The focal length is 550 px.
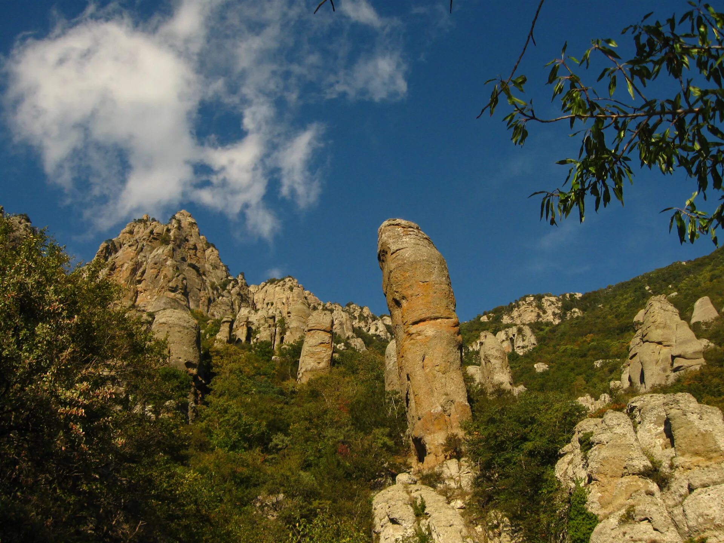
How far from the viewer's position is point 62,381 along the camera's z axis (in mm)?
10234

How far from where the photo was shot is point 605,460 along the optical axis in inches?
523

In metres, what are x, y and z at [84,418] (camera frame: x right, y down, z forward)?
(-5.42, 2.88, 10.75)

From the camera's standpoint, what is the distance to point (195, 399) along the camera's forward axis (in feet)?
101

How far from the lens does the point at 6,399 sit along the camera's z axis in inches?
351

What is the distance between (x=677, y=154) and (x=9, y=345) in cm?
1056

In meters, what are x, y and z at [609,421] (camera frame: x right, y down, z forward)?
(6.47, 3.92, 14.39)

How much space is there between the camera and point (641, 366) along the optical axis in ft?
100

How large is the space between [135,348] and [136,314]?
2072 centimetres

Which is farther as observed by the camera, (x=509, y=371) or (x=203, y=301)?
(x=203, y=301)

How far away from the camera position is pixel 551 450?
647 inches

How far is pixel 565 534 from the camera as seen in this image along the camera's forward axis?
43.6ft

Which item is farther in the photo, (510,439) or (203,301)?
(203,301)

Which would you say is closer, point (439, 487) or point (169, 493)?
point (169, 493)

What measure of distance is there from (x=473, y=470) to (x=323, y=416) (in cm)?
1106

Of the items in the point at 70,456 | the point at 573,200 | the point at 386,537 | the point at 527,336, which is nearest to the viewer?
the point at 573,200

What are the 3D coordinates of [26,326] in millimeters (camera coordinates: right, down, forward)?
(-6752, 1104, 11070)

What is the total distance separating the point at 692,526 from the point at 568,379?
34955 mm

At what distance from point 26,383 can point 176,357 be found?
22.9m

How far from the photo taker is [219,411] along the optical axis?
1109 inches

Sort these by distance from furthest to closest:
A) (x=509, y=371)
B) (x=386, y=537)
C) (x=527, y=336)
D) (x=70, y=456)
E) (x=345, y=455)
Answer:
(x=527, y=336) → (x=509, y=371) → (x=345, y=455) → (x=386, y=537) → (x=70, y=456)

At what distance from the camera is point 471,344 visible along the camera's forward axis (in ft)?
249

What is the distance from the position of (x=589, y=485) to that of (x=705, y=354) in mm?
20068
